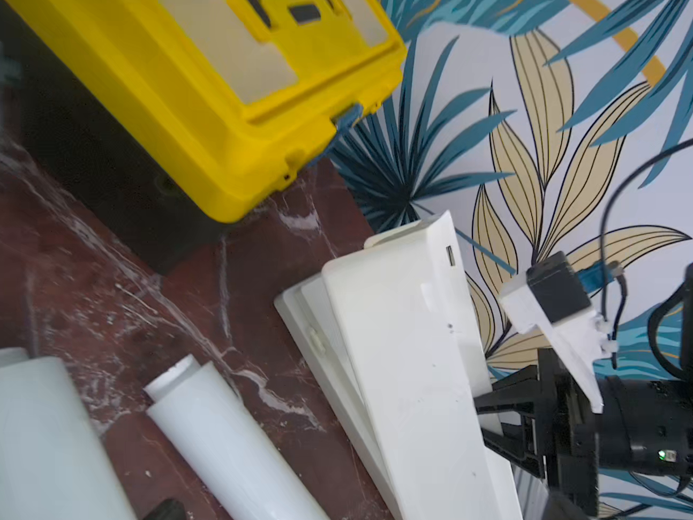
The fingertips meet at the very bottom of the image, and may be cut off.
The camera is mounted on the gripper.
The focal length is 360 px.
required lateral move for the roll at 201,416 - Left
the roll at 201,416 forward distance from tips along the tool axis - 13.6 cm
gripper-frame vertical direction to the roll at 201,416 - Down
